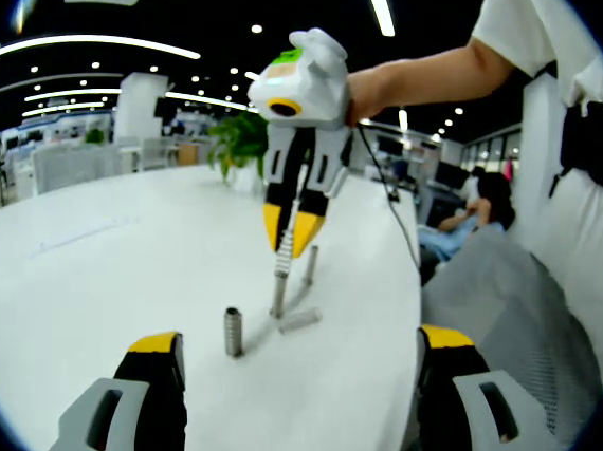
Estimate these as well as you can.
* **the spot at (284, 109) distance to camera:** 0.158 m.
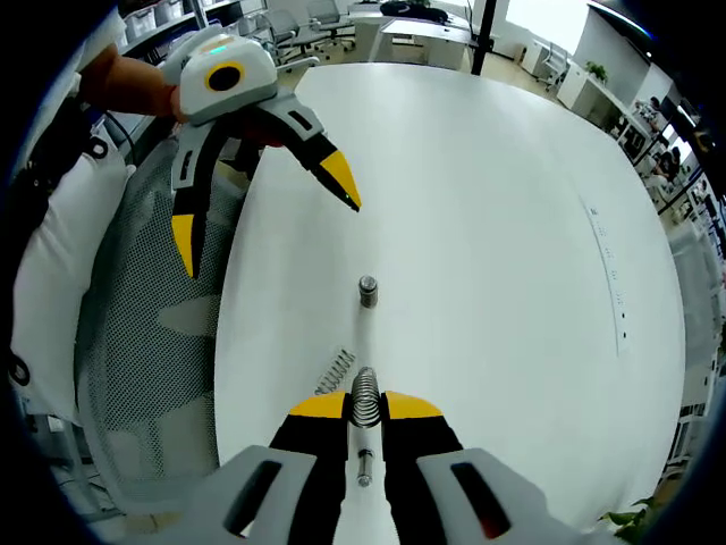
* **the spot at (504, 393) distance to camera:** 0.206 m.
